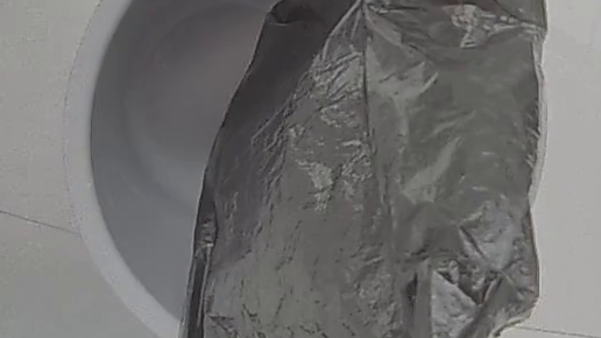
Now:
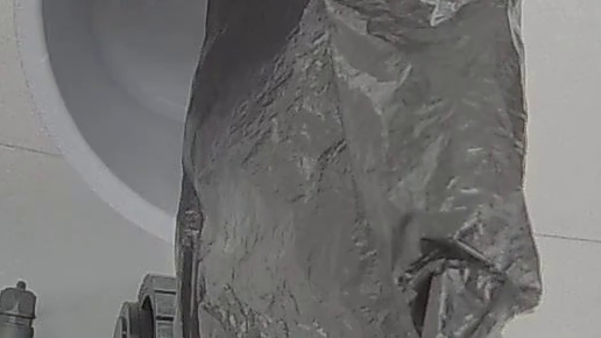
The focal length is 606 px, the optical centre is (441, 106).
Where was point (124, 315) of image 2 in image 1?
out of view
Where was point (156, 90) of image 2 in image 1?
[178, 175]
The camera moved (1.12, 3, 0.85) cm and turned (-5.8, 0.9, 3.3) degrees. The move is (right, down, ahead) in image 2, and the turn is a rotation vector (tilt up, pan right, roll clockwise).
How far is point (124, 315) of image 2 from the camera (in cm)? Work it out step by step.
In image 1: out of view, so can't triangulate
Depth ≈ 38.5 cm
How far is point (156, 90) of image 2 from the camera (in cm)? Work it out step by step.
In image 1: (178, 175)
Lens distortion: too large to triangulate
Depth ≈ 39.9 cm
